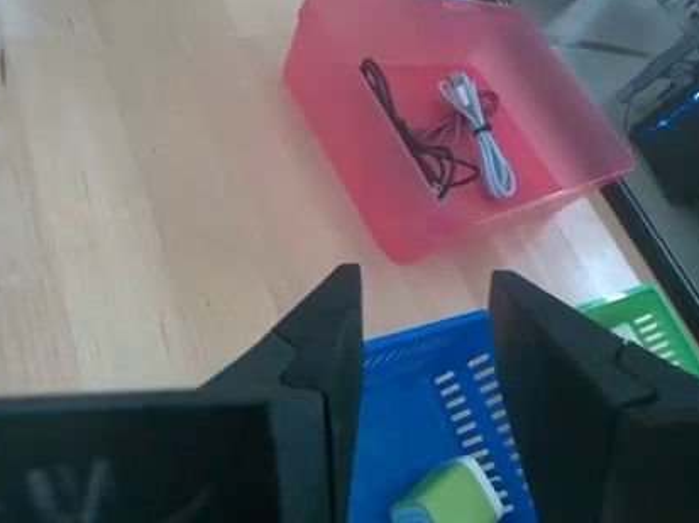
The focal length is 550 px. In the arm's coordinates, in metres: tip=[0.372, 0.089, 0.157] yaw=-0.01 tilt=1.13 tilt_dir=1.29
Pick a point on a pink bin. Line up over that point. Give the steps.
Pink bin: pixel (429, 38)
Spot straight below the gripper: (207, 496)
Gap right in the image ≈ 0.104 m
Gap up in the image ≈ 0.361 m
Image right, in the arm's axes = (cos(yaw), sin(yaw)) = (cos(-0.01), sin(-0.01)) = (1.000, -0.010)
Image up, in the arm's axes = (-sin(yaw), cos(yaw)) = (0.010, 1.000)
Move = gap right × image right + gap up × image up = 0.104 × (1.000, -0.010) + 0.361 × (0.010, 1.000) = (0.108, 0.360) m
Target = tip + move = (0.372, 0.089) + (0.108, 0.360) = (0.480, 0.449) m
Distance to move = √(0.108² + 0.360²) = 0.376 m
Lined up already (within 0.02 m)? 0.376 ≥ 0.02, so no
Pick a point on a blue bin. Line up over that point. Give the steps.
Blue bin: pixel (432, 410)
Spot straight below the gripper: (207, 496)
Gap right in the image ≈ 0.112 m
Gap up in the image ≈ 0.056 m
Image right, in the arm's axes = (cos(yaw), sin(yaw)) = (cos(-0.01), sin(-0.01)) = (1.000, -0.010)
Image up, in the arm's axes = (-sin(yaw), cos(yaw)) = (0.010, 1.000)
Move = gap right × image right + gap up × image up = 0.112 × (1.000, -0.010) + 0.056 × (0.010, 1.000) = (0.113, 0.055) m
Target = tip + move = (0.372, 0.089) + (0.113, 0.055) = (0.485, 0.144) m
Distance to move = √(0.113² + 0.055²) = 0.126 m
Lined up already (within 0.02 m)? 0.126 ≥ 0.02, so no
